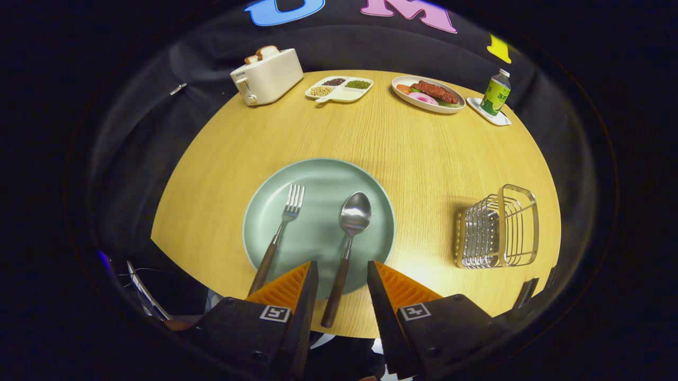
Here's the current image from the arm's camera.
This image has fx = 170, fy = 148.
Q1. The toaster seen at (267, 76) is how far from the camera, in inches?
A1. About 12.1 inches from the camera.

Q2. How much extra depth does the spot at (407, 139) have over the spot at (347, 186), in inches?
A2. It's 1.6 inches deeper.

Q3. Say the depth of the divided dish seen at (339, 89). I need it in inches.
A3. Roughly 14.5 inches.

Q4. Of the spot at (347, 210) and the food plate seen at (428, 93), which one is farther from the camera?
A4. It's the food plate seen at (428, 93).

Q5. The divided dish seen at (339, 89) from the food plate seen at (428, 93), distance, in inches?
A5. It's about 9.1 inches.

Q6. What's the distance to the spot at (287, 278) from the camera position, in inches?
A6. Somewhere near 4.5 inches.

